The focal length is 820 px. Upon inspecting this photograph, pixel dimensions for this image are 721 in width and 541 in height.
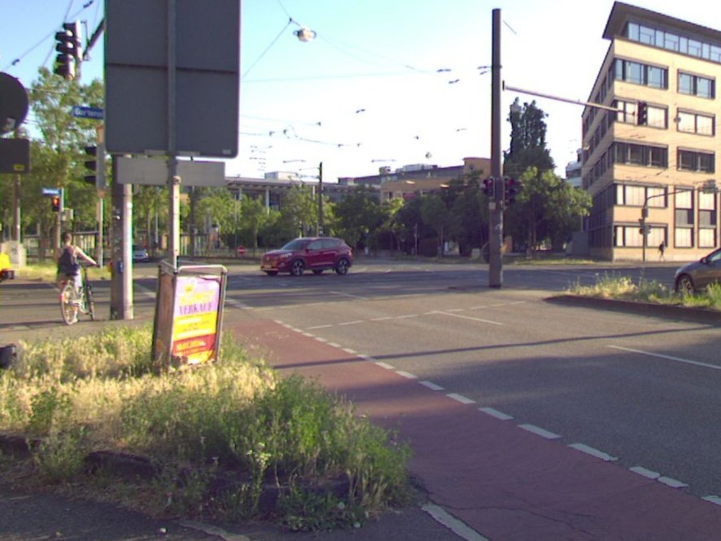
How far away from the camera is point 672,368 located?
28.0 feet

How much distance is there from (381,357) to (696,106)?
73.4 meters

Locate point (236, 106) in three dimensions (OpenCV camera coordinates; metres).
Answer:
(-1.20, -1.56, 8.12)

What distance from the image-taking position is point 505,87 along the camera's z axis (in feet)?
77.8

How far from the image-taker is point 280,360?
33.0 feet

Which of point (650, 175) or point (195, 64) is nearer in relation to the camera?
point (195, 64)

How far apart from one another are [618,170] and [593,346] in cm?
6168

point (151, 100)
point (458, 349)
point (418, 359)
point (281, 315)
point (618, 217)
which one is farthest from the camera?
point (618, 217)

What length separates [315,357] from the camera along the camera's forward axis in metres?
10.2

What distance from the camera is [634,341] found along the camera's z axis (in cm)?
1066

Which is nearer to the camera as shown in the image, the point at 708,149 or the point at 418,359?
the point at 418,359

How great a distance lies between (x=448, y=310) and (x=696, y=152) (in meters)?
66.7

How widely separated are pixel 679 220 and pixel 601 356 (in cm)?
6934

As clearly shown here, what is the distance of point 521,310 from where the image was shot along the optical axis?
15594 mm

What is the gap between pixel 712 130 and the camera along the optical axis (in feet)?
249

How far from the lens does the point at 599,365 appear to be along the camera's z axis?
8888 mm

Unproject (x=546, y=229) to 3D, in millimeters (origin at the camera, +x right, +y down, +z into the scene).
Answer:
(17526, -3733, 74983)

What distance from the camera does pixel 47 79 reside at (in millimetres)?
45262

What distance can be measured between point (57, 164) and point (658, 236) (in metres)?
50.7

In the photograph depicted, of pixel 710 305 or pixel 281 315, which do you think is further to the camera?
pixel 281 315

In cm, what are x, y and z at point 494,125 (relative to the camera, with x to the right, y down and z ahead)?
(394, -411, 2341)

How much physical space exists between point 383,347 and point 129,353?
138 inches

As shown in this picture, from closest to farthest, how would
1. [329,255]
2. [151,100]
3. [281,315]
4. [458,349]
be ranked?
[151,100]
[458,349]
[281,315]
[329,255]
